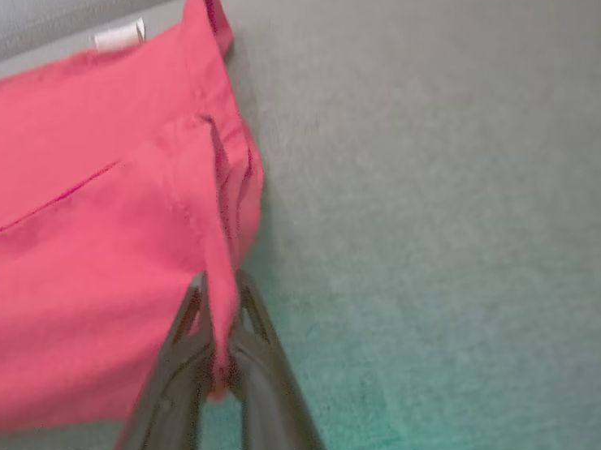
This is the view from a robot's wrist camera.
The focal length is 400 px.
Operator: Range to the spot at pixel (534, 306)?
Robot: 12.8 cm.
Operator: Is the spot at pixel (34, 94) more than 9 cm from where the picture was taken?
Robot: Yes.
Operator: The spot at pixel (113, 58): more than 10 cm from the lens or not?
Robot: Yes.
